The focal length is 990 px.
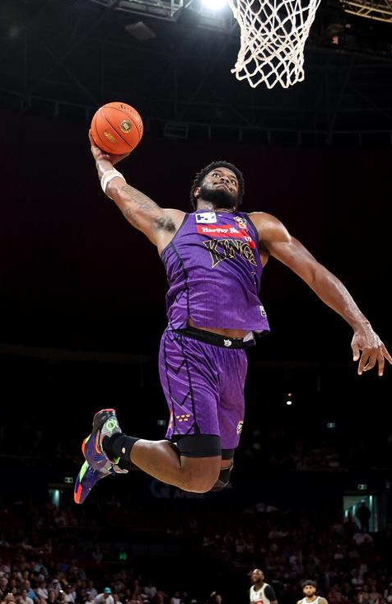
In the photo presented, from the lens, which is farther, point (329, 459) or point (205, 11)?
point (329, 459)

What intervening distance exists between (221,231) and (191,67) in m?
21.8

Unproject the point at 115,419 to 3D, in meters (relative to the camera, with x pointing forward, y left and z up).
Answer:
(6.19, 0.50, -0.73)

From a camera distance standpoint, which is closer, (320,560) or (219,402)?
(219,402)

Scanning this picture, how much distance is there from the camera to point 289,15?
1165 cm

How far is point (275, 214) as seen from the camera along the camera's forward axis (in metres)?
28.1

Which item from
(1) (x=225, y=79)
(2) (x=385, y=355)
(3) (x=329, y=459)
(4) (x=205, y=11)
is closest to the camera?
(2) (x=385, y=355)

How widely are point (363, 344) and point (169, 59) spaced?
22.0m

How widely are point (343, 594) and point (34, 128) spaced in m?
15.1

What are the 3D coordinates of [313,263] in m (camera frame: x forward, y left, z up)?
(5.69, -0.67, 0.22)

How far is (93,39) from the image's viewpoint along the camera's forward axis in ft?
82.3

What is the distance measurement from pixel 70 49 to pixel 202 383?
1996cm

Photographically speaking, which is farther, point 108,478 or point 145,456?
point 108,478

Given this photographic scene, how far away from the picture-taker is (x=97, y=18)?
23.5 metres

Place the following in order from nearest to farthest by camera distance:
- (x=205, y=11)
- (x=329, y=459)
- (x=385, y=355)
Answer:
(x=385, y=355)
(x=205, y=11)
(x=329, y=459)

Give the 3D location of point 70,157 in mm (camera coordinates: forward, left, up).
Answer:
(26156, 3307, 3796)

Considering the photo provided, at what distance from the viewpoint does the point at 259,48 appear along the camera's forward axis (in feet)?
36.2

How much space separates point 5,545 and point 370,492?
14.6 meters

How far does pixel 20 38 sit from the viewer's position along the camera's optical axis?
24.4m

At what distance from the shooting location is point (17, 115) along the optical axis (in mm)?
25378

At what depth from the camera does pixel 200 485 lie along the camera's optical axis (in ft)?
17.8

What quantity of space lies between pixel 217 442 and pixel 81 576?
62.8 ft

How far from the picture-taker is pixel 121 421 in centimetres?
3189
